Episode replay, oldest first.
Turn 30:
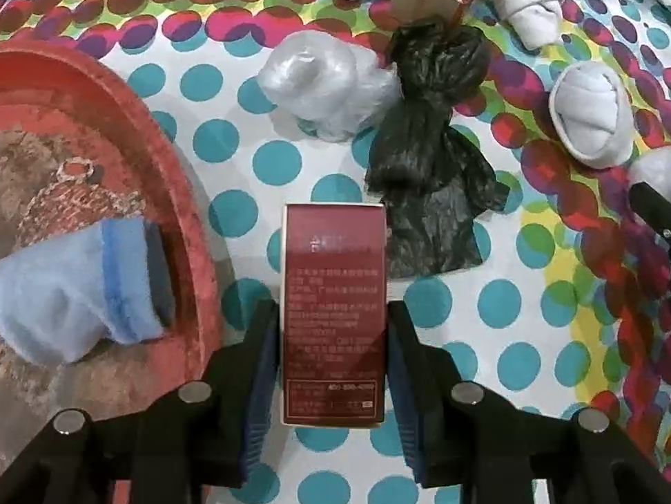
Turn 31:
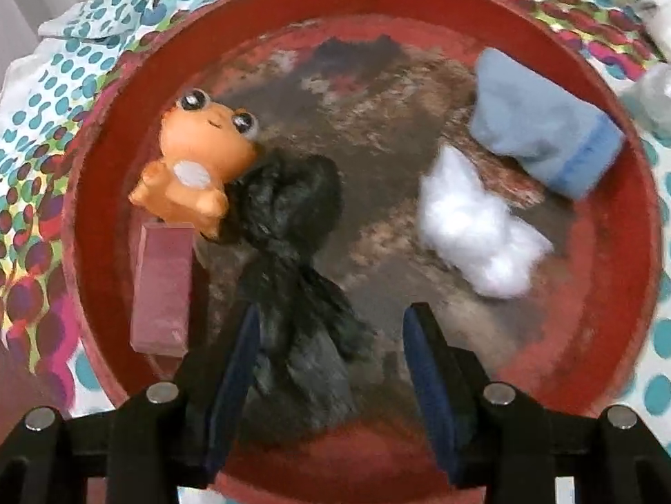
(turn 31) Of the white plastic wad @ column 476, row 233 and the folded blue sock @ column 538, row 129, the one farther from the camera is the folded blue sock.
